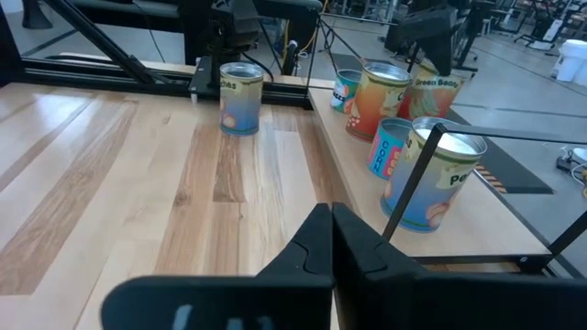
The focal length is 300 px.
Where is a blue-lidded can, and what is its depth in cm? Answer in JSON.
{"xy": [394, 127], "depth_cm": 37.9}
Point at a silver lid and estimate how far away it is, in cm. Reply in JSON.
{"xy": [383, 70], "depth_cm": 41.4}
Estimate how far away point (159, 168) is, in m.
0.396
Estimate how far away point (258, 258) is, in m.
0.305
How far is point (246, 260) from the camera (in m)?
0.300
